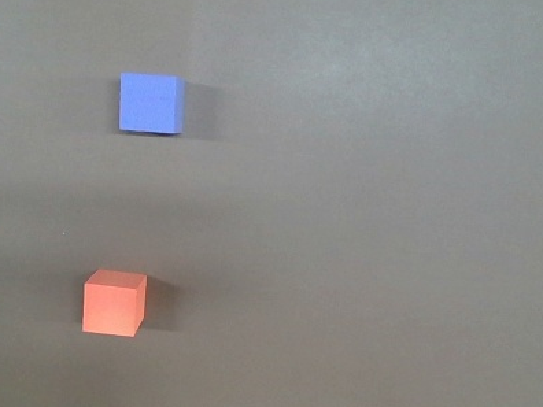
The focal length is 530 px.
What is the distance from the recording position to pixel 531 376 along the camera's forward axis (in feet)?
2.265

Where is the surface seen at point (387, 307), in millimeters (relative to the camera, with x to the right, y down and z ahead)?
(147, 133, 676)

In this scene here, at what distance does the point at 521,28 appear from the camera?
2.040ft

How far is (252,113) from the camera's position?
63.6 cm

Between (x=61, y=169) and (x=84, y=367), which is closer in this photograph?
(x=61, y=169)

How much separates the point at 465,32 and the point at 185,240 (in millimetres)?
407

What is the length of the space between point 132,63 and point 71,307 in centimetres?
31.9

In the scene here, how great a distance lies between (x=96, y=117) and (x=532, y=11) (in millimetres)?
515

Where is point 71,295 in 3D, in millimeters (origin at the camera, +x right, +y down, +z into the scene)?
(-260, 120, 672)

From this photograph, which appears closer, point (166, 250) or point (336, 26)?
point (336, 26)

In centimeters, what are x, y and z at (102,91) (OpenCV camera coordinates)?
(-20.1, -13.3, 63.1)

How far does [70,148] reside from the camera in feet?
2.104

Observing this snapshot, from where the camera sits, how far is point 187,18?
24.32 inches

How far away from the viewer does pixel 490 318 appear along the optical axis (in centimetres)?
67.8

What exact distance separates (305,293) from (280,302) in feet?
0.109

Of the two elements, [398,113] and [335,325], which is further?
[335,325]

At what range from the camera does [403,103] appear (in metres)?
0.635

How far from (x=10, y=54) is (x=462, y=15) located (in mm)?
525

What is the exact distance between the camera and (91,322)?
0.615 meters

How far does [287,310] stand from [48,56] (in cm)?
42.3

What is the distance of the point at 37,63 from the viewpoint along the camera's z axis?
625mm
